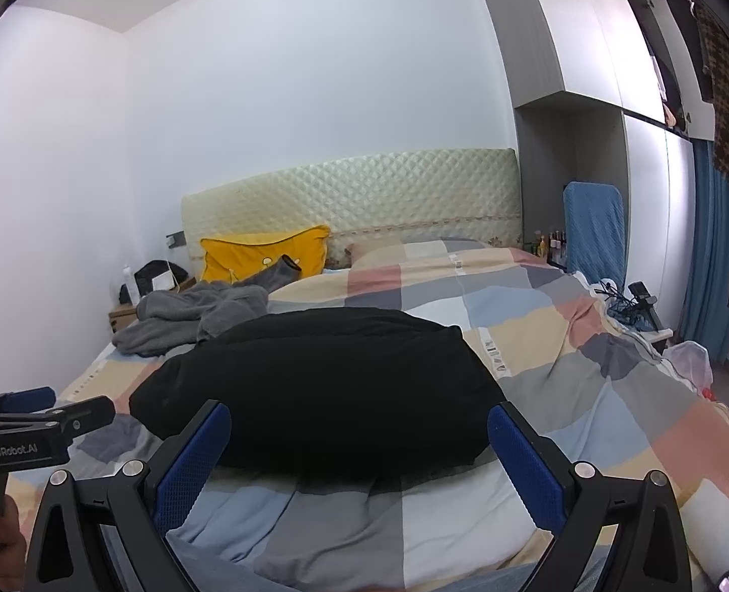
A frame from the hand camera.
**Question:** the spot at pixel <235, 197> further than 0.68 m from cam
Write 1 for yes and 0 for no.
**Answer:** 1

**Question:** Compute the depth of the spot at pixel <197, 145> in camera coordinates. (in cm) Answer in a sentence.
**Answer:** Seen from the camera, the spot at pixel <197, 145> lies at a depth of 138.0 cm.

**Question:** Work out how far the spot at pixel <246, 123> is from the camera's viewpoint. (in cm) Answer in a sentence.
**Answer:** The distance between the lens and the spot at pixel <246, 123> is 134.9 cm.

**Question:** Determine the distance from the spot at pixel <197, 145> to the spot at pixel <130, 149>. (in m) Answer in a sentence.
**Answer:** The straight-line distance between the spot at pixel <197, 145> and the spot at pixel <130, 149> is 0.550 m.

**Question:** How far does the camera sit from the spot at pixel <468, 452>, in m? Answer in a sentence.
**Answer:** Along the camera's viewing axis, the spot at pixel <468, 452> is 0.325 m out.

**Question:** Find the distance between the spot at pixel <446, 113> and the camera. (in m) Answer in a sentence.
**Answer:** The camera is separated from the spot at pixel <446, 113> by 1.320 m.

